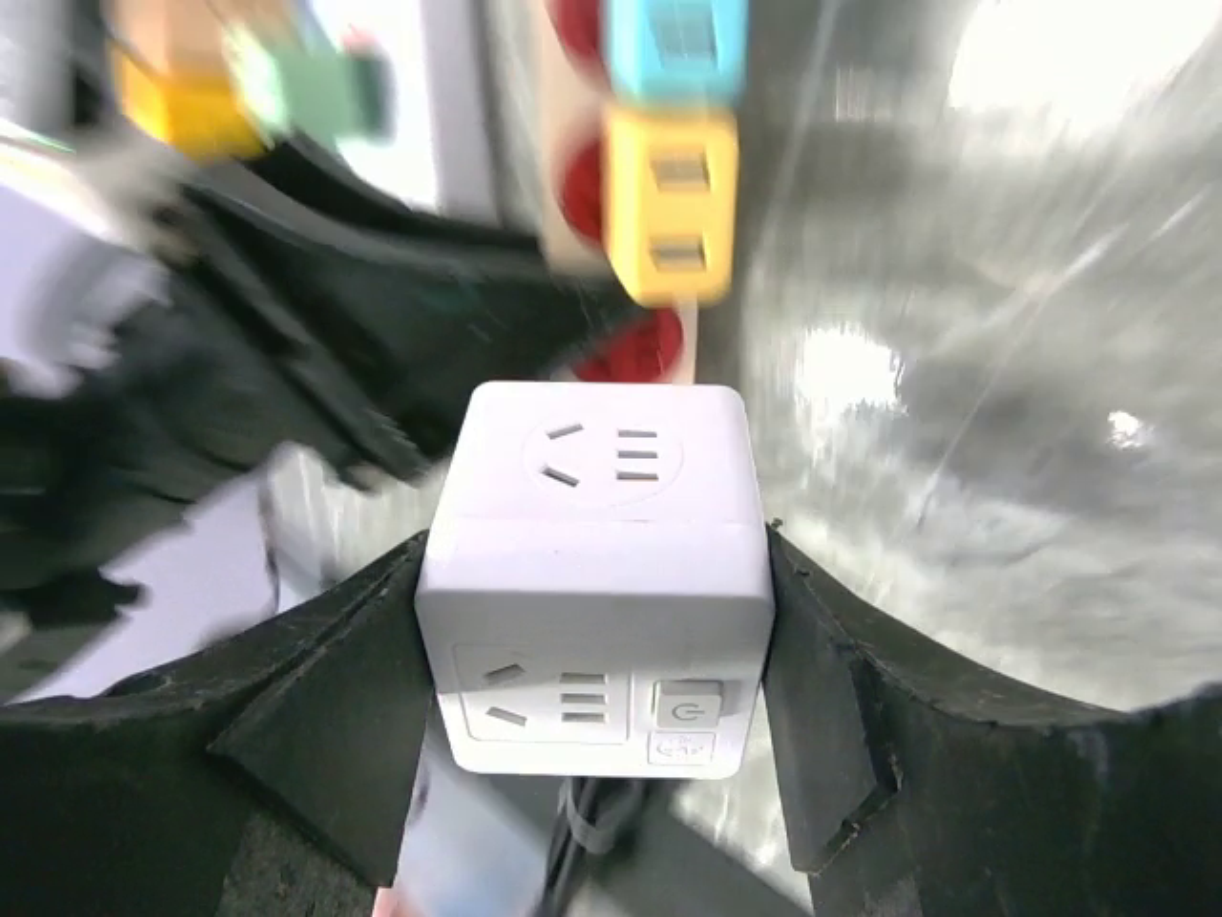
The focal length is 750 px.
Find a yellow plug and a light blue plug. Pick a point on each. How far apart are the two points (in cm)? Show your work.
Yellow plug: at (669, 161), depth ≈ 15.4 cm
Light blue plug: at (673, 52), depth ≈ 14.6 cm
Difference across the image ≈ 1.8 cm
Depth difference = 15.4 - 14.6 = 0.8 cm
Straight-line distance = sqrt(difference across the image^2 + depth difference^2) = sqrt(1.8^2 + 0.8^2) = 2.0 cm
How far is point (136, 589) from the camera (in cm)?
27.0
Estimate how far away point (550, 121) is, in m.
0.188
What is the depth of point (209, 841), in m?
0.067
